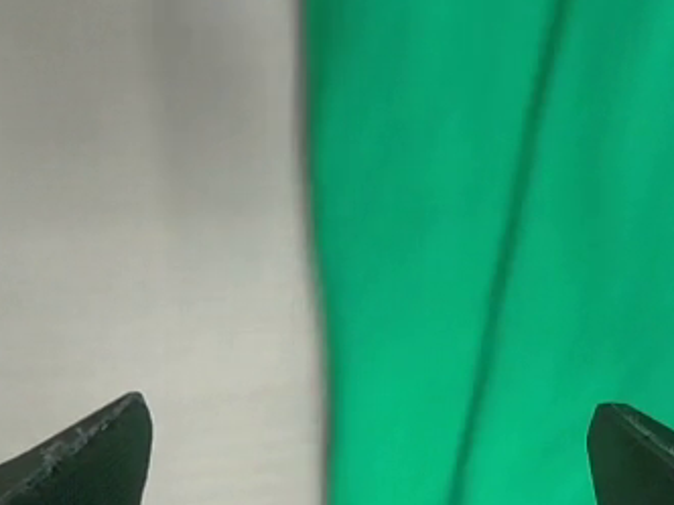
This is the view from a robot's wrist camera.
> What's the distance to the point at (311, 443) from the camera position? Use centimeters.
26.3 centimeters
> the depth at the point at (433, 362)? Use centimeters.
26.0 centimeters
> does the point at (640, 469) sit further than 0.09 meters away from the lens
yes
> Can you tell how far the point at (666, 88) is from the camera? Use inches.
9.4 inches
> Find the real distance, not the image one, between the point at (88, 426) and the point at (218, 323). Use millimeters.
112 millimeters
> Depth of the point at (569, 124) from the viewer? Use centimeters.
23.6 centimeters
